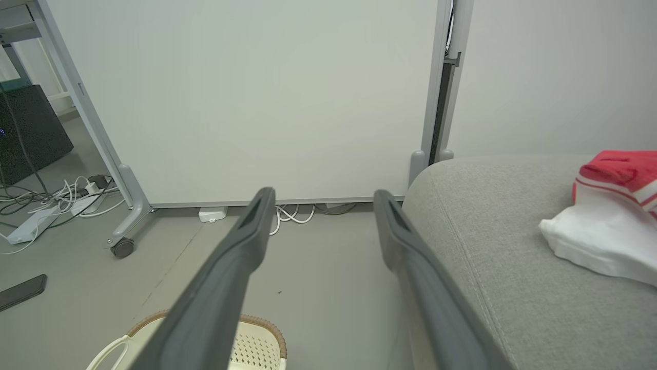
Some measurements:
What's the depth of the spot at x=386, y=141 in this frame? Answer: It's 72.2cm away.
Between the spot at x=258, y=54 and the spot at x=349, y=222, what's the distance? Answer: Roughly 56.6cm in a straight line.
How far is the spot at x=309, y=194 from where the picture was taken? Answer: Its depth is about 83.7cm.
the spot at x=349, y=222 or the spot at x=258, y=54 nearer to camera Answer: That's the spot at x=258, y=54.
Checking: how far is the spot at x=486, y=238 from my camera right now? Answer: It's about 28.6cm away.
